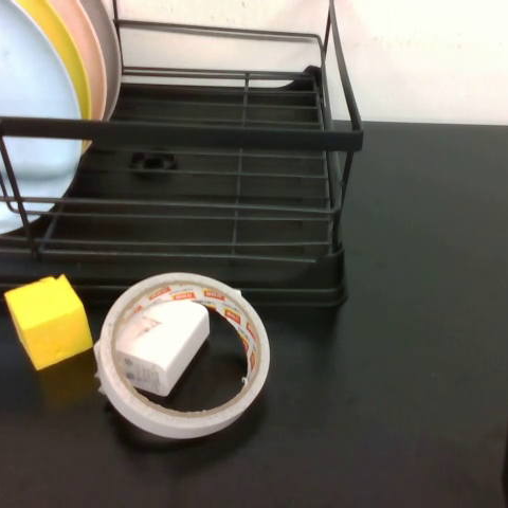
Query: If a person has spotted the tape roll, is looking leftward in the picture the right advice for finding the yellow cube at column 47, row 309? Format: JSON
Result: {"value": "yes"}
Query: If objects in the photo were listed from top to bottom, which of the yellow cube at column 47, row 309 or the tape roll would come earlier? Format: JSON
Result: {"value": "the yellow cube"}
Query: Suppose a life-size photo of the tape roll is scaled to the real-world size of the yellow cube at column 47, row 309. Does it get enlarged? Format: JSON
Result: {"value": "no"}
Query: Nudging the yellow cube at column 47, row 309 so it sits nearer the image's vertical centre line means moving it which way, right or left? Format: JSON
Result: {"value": "right"}
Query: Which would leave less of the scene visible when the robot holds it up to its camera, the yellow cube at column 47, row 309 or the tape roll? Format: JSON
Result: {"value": "the tape roll"}
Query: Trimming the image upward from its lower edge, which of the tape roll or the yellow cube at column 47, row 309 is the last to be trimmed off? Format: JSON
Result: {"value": "the yellow cube"}
